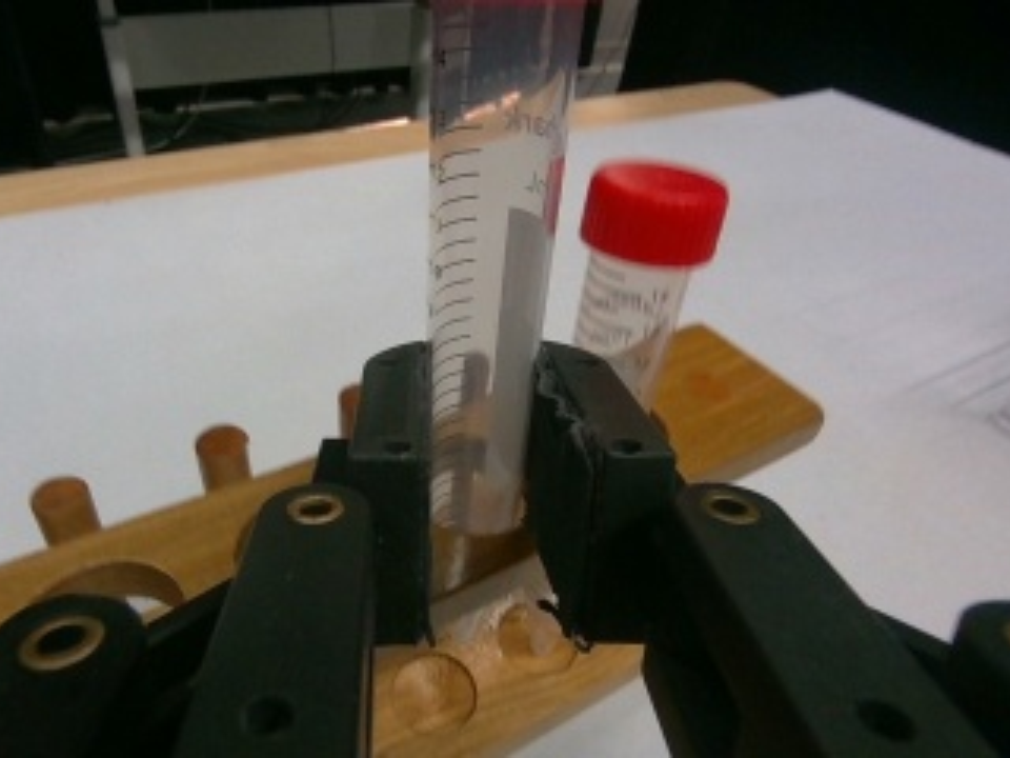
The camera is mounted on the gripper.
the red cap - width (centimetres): 1.9
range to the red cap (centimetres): 9.8
